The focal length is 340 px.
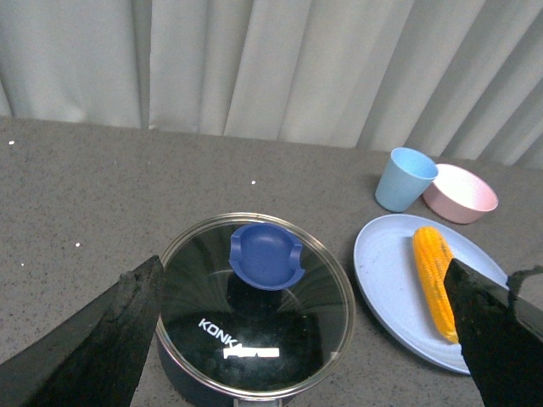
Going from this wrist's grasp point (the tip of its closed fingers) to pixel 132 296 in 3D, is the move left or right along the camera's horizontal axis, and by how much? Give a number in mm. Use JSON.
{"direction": "left", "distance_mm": 43}

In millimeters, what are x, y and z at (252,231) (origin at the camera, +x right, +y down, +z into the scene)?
(-15, 17, 265)

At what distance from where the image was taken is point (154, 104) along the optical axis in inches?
20.71

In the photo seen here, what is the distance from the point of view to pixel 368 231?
46.8 cm

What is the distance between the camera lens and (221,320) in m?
0.25

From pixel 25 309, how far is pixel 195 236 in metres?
0.17

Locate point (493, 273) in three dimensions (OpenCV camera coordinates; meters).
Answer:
(0.318, 0.092, 0.481)

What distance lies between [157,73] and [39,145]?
0.20 m

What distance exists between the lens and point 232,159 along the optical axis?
1.822 feet

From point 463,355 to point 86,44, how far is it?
0.54 metres

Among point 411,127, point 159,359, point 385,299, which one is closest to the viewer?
point 159,359

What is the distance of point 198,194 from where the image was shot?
0.48 m

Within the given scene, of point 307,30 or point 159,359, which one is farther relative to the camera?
point 307,30

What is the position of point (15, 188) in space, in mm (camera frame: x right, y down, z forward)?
(-313, -25, 411)

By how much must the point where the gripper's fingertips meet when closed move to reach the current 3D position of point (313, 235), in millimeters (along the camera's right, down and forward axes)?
(49, 18, 370)

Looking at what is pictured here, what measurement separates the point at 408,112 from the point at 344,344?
0.51 meters

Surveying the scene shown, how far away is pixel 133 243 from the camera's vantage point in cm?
39.1

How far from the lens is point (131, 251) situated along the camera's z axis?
0.38 meters

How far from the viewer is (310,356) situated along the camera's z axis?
252 mm

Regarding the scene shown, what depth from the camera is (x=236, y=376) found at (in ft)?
0.74

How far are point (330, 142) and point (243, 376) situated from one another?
510mm

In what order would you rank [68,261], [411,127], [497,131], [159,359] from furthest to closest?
1. [497,131]
2. [411,127]
3. [68,261]
4. [159,359]

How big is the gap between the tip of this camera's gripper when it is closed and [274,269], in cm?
15.1

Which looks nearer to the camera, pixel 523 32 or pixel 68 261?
pixel 68 261

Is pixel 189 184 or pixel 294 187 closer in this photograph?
pixel 189 184

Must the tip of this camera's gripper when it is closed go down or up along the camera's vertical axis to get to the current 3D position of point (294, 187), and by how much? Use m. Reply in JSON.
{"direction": "up", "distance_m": 0.052}

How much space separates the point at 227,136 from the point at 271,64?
0.15 metres
